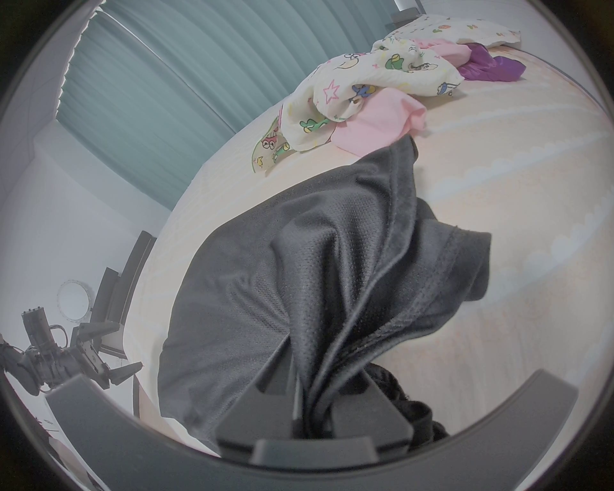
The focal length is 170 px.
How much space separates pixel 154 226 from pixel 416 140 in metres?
2.755

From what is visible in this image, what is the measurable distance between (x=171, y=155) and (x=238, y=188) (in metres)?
1.864

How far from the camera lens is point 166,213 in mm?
1942

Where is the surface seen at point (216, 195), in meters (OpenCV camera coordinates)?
(-0.231, -0.128, 0.382)

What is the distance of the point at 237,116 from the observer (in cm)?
114.7

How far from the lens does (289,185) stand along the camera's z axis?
0.669ft

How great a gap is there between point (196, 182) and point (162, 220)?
5.871 ft

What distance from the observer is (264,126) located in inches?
21.58

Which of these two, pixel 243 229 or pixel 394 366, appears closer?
pixel 394 366

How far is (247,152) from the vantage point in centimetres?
43.5

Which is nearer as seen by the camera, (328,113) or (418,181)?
(418,181)

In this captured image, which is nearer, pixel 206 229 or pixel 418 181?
pixel 418 181

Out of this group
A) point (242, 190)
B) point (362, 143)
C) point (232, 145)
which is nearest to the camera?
point (362, 143)

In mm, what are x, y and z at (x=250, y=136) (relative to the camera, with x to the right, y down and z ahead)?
(-227, -447, 580)

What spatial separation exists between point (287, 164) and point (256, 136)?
15.51 inches

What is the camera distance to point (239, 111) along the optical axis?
1113mm

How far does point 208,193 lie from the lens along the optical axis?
44.2 cm

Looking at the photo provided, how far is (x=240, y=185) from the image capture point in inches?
12.21

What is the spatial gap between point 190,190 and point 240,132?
1.668ft

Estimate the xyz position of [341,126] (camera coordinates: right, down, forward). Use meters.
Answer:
(0.044, -0.152, 0.181)

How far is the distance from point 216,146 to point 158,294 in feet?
5.242

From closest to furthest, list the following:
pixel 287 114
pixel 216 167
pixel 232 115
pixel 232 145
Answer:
pixel 287 114 < pixel 216 167 < pixel 232 145 < pixel 232 115

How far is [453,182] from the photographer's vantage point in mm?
94
